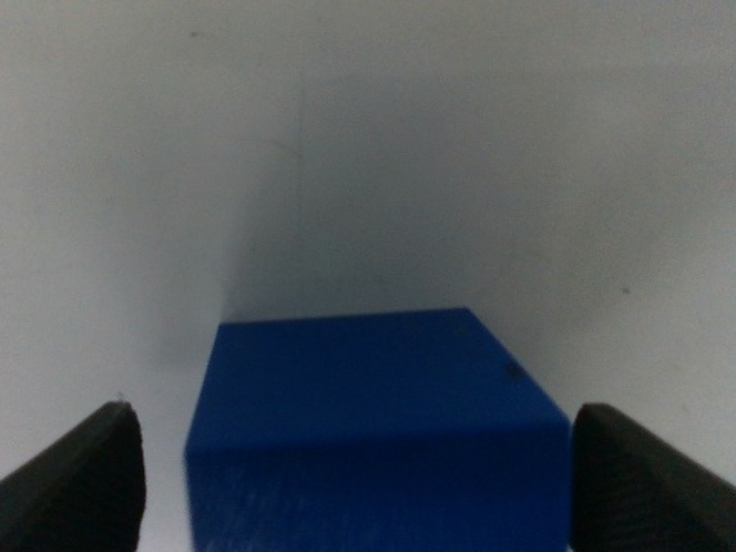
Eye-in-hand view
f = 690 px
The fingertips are 27 millimetres off the work surface.
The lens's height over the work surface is 135 millimetres.
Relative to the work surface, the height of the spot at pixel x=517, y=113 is 0 millimetres.
